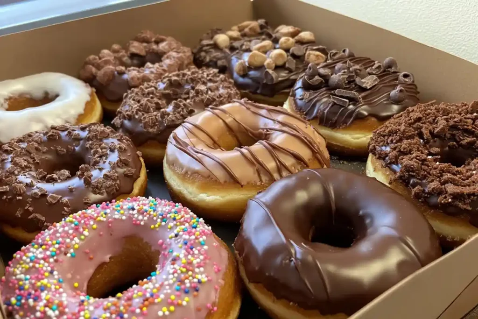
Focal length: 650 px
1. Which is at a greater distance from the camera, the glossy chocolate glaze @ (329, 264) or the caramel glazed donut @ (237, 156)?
The caramel glazed donut.
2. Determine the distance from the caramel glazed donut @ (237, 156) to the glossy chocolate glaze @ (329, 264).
87 mm.
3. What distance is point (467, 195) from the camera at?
316 mm.
